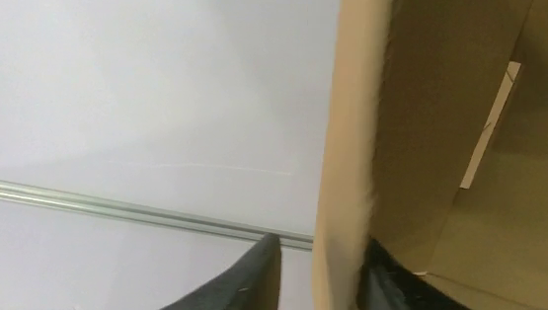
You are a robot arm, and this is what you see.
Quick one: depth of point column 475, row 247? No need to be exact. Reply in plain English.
Point column 475, row 247 sits 227mm from the camera.

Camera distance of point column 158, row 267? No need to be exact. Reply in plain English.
Point column 158, row 267 has a depth from the camera of 927mm.

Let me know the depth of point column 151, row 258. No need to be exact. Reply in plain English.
The distance between the lens and point column 151, row 258 is 939mm.

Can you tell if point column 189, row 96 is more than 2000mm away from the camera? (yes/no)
no

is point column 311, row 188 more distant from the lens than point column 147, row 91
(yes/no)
yes

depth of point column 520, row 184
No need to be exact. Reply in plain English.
From the viewpoint of this photo, point column 520, row 184 is 207mm away.

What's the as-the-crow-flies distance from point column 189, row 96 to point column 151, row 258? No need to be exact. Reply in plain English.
Taking depth into account, point column 189, row 96 and point column 151, row 258 are 409mm apart.

